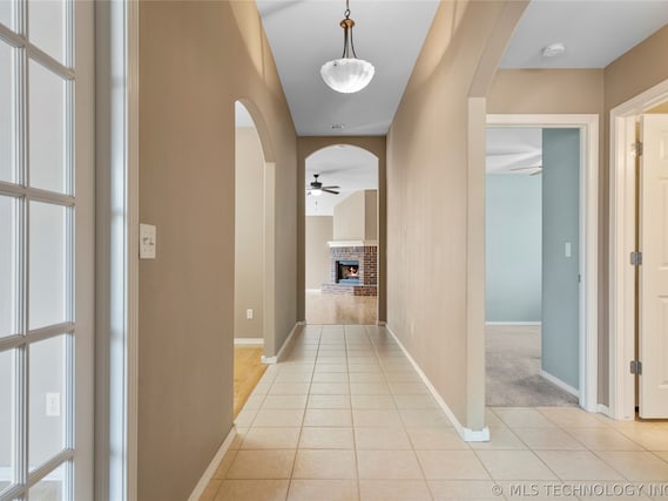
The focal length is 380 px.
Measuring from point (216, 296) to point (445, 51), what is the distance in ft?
7.56

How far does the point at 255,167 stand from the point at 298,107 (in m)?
0.99

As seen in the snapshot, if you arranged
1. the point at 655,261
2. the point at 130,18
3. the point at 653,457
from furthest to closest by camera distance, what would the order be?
the point at 655,261
the point at 653,457
the point at 130,18

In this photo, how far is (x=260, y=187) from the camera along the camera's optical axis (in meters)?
5.15

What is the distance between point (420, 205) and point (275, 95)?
180 cm

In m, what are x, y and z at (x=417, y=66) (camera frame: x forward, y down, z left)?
(3.56, -1.73, -0.78)

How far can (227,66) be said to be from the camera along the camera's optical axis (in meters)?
2.17

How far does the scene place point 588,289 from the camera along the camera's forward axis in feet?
9.33

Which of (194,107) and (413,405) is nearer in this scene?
(194,107)

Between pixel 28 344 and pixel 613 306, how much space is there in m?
3.27

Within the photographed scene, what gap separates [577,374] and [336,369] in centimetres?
209

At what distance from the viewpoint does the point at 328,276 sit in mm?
13148

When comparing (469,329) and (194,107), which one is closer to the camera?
(194,107)

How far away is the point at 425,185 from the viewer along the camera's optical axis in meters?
3.36

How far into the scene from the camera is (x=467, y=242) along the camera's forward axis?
229 centimetres

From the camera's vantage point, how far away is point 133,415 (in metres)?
1.16

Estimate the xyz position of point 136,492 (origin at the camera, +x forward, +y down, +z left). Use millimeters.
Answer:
(1197, 751, 611)

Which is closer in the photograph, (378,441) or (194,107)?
(194,107)

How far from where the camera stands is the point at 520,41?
102 inches

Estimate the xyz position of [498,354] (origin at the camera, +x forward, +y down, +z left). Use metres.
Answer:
(4.36, 1.20, -1.90)

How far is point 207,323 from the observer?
1.91 m

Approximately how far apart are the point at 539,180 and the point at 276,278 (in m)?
4.86

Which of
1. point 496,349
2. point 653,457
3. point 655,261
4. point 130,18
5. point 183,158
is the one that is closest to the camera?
point 130,18
